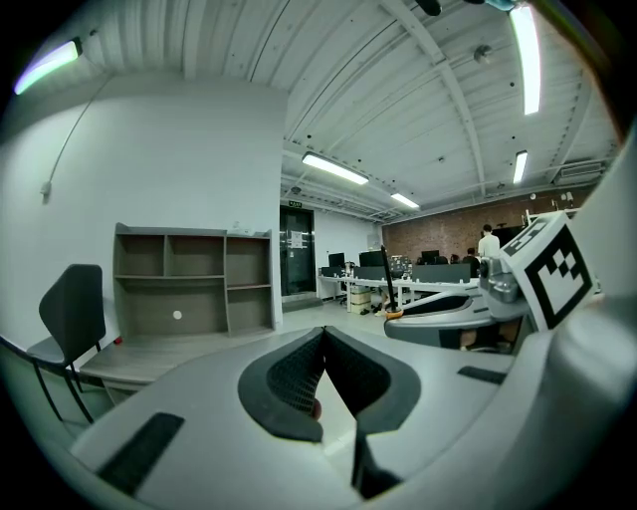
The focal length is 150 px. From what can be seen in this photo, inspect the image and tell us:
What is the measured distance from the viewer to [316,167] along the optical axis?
2.522m

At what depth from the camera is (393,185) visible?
323.2 centimetres

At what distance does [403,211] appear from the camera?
184.09 inches

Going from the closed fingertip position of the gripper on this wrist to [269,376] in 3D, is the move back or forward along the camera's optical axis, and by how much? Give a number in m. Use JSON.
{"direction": "back", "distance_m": 0.060}

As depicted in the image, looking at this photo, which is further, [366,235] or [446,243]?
[366,235]

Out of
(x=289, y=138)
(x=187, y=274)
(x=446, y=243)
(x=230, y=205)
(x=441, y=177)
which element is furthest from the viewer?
(x=446, y=243)

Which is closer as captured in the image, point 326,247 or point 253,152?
point 253,152

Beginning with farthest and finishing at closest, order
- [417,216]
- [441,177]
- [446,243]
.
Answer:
[417,216] > [446,243] > [441,177]

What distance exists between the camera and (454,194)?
3208mm

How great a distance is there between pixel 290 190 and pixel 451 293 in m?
3.138

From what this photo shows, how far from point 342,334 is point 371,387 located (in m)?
0.040

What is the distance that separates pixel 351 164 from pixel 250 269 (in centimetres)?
260.6

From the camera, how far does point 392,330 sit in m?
0.130

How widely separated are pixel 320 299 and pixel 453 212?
15.422 ft

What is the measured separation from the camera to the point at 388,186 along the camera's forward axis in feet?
10.672

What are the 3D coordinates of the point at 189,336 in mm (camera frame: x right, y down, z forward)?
(-730, 460, 617)

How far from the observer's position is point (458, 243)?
352.0 cm

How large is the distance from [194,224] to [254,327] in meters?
0.720

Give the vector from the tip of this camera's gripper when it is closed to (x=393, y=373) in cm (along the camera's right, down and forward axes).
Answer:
(2.1, -0.6, -6.3)

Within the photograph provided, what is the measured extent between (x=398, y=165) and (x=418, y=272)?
2015mm

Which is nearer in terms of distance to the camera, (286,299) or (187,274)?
(187,274)

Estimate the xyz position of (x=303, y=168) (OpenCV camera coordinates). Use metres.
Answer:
(-0.323, -1.549, 2.522)

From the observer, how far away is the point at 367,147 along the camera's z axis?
205.2cm

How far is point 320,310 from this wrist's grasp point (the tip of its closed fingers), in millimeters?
3541

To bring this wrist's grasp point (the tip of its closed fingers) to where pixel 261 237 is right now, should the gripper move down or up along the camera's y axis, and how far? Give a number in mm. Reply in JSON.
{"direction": "up", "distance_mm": 145}

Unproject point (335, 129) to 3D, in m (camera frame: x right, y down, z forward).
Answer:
(0.205, -1.684, 1.703)

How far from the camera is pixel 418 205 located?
11.535ft
